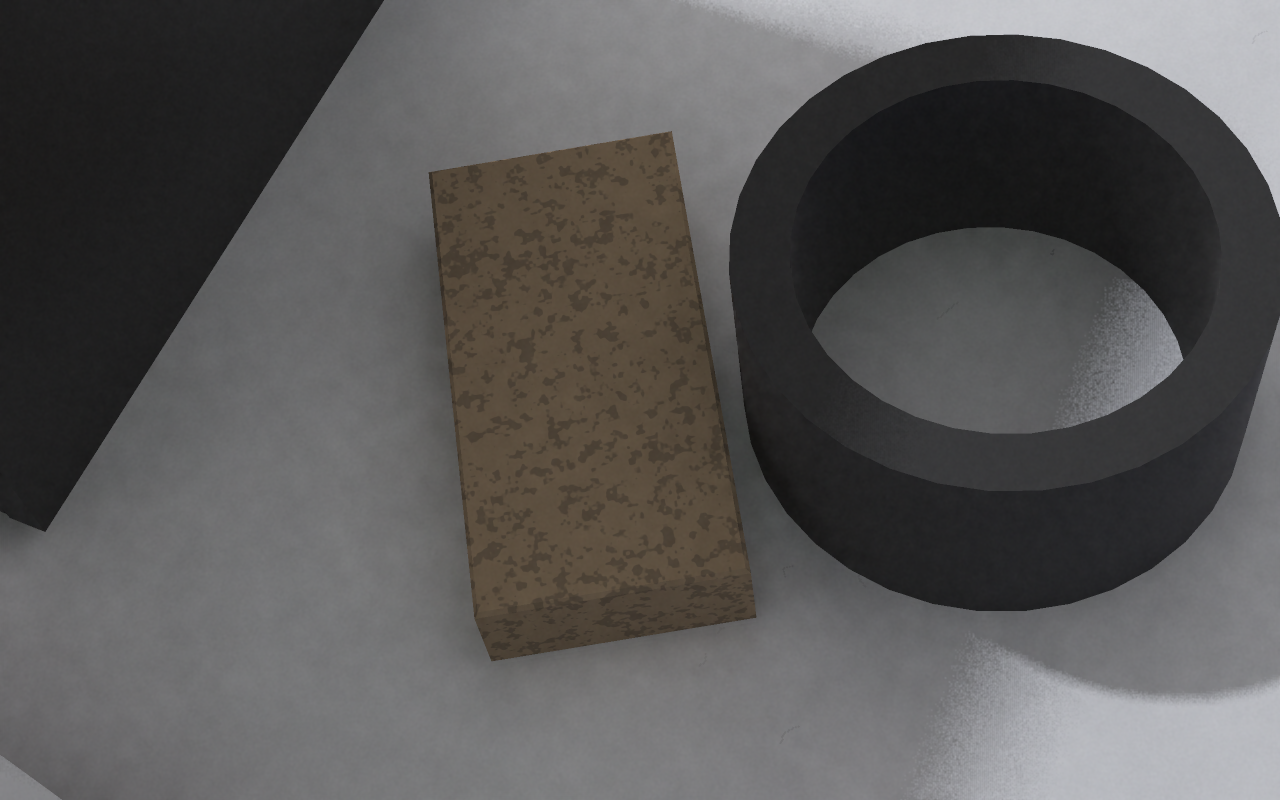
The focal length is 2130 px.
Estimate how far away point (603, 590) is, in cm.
38.3
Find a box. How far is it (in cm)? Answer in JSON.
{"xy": [585, 401], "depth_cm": 40.3}
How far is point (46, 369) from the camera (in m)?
0.406
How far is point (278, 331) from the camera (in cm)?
44.3
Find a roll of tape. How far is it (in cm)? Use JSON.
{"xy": [1019, 168], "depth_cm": 42.0}
